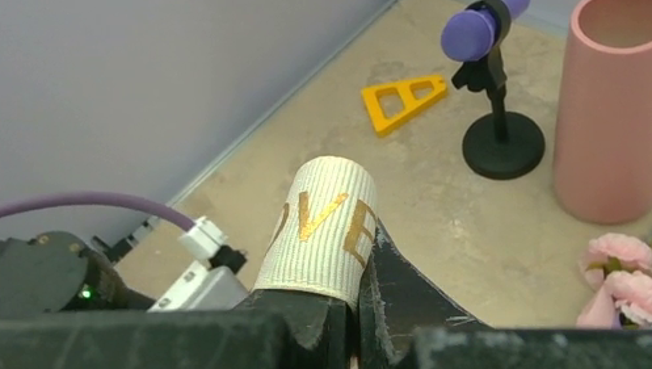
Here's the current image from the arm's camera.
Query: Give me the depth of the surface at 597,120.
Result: The camera is 52.9cm from the surface at 597,120.
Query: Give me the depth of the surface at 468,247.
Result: The camera is 70.5cm from the surface at 468,247.
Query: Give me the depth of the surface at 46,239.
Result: The camera is 34.0cm from the surface at 46,239.
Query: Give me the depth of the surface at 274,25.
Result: The camera is 92.3cm from the surface at 274,25.
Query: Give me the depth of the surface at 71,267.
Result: The camera is 32.5cm from the surface at 71,267.
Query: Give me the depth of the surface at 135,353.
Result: The camera is 3.4cm from the surface at 135,353.
